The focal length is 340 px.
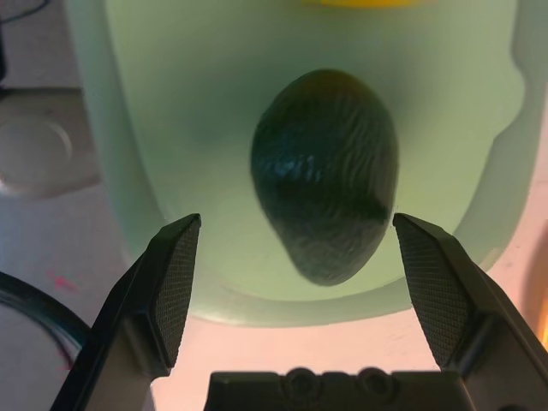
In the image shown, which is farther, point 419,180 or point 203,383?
point 203,383

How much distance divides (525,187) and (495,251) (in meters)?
0.037

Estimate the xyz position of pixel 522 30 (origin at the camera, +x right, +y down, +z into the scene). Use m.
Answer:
(0.109, -0.076, 0.144)

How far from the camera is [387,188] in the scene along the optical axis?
0.422 feet

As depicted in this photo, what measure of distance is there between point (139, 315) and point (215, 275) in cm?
10.5

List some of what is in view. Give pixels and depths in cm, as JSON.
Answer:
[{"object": "avocado", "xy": [326, 175], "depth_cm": 11.7}]

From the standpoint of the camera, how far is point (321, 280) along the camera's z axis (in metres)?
0.147

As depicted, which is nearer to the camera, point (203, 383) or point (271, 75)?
point (271, 75)

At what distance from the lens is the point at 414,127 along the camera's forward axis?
157 mm

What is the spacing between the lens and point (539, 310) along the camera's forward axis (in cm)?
19.3

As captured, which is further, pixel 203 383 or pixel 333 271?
pixel 203 383

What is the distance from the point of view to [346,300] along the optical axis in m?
0.189

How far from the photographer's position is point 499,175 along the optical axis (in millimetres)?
165

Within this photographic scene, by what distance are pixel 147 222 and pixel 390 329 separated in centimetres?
14.9

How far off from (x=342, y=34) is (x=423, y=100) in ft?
0.155

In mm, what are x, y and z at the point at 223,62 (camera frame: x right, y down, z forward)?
(-20, -63, 147)

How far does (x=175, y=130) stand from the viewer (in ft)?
0.511

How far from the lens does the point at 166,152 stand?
0.159 meters
